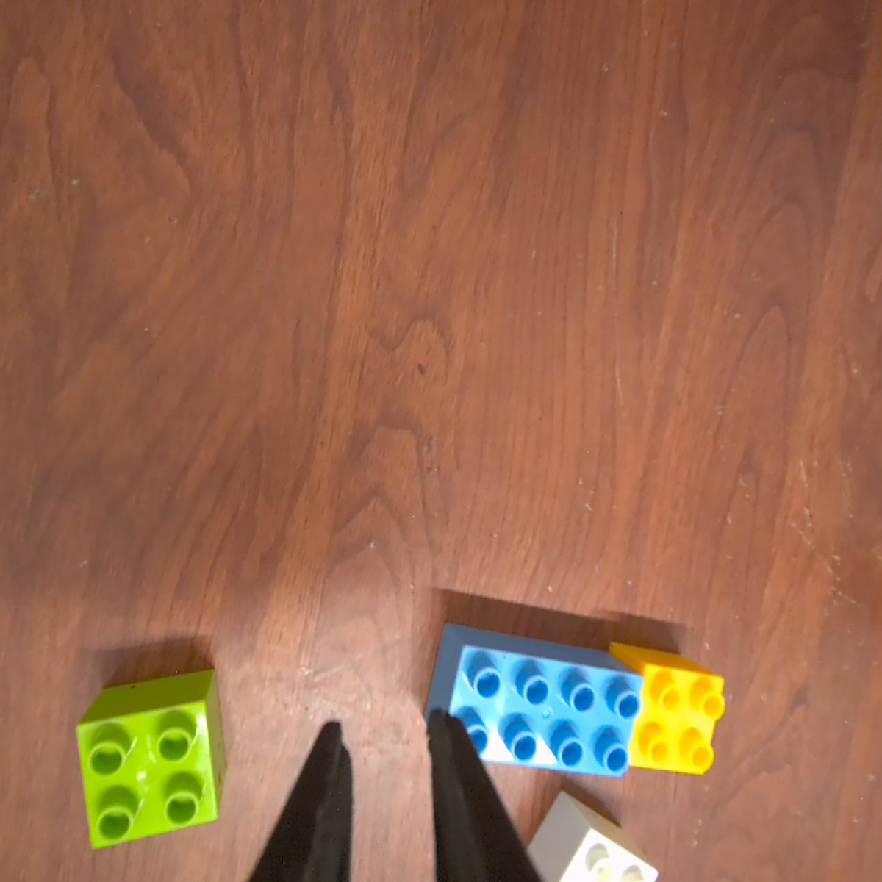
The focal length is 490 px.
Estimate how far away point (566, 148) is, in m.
0.164
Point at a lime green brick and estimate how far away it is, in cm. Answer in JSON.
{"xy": [149, 730], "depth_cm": 12.8}
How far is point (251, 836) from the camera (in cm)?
15.3
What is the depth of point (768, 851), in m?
0.194
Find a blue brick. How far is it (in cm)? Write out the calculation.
Location: (546, 703)
Opposite edges: (431, 686), (633, 721)
Apparent size = √((633 − 431)² + (721 − 686)²) = 205 px
Real size ≈ 6.3 cm
Depth = focal length × real size / apparent size = 490 × 6.3 / 205 = 15.1 cm
